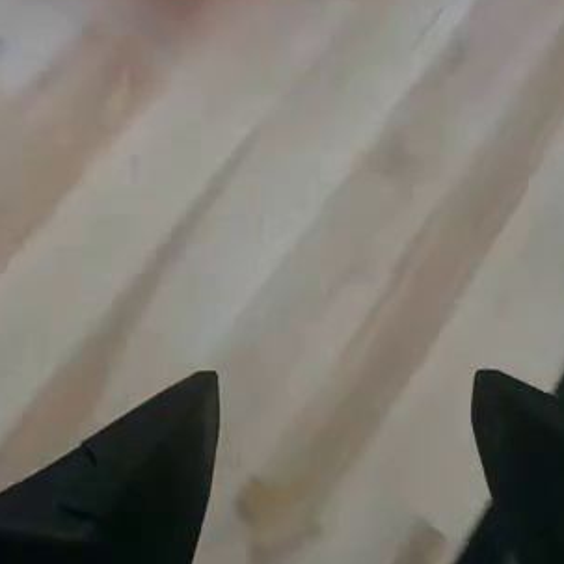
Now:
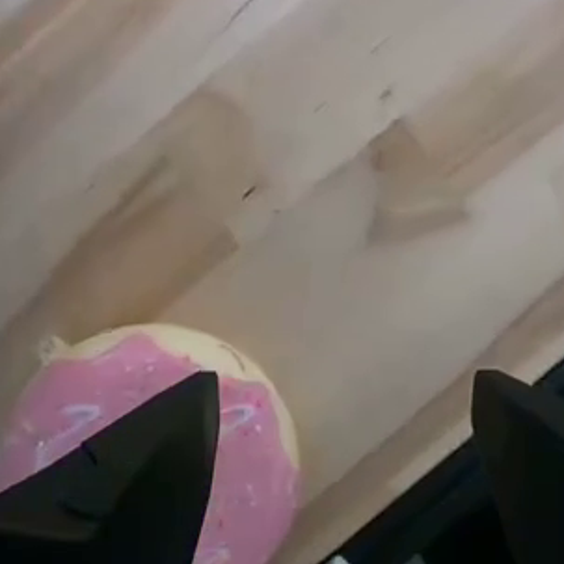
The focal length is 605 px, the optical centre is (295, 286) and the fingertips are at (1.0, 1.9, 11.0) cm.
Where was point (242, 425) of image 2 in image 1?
out of view
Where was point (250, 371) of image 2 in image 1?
out of view
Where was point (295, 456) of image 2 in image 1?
out of view
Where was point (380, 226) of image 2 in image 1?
[257, 553]
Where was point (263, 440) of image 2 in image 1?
out of view
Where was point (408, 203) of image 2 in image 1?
[274, 534]
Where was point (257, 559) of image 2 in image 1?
out of view
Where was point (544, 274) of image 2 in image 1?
[391, 549]
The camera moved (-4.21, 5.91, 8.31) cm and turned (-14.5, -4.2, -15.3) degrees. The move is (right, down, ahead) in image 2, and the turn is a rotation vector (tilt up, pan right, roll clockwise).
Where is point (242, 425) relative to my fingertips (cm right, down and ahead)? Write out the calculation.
In image 1: out of view, so can't triangulate
Depth ≈ 16.4 cm
Right of the camera = (x − centre x) × depth / focal length = (242 − 295) × 16.4 / 605 = -1.4 cm
Down from the camera = (y − centre y) × depth / focal length = (425 − 286) × 16.4 / 605 = 3.8 cm
Offset = (right, down, depth) − fingertips = (-1.4, 3.8, 16.4) − (1.0, 1.9, 11.0) = (-2.4, 1.9, 5.4) cm
Would closing now pinch that exact spot? no
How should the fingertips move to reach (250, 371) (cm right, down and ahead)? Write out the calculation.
In image 1: out of view, so can't triangulate
Depth ≈ 17.2 cm
Right of the camera = (x − centre x) × depth / focal length = (250 − 295) × 17.2 / 605 = -1.3 cm
Down from the camera = (y − centre y) × depth / focal length = (371 − 286) × 17.2 / 605 = 2.4 cm
Offset = (right, down, depth) − fingertips = (-1.3, 2.4, 17.2) − (1.0, 1.9, 11.0) = (-2.3, 0.5, 6.2) cm
Would closing now pinch that exact spot? no
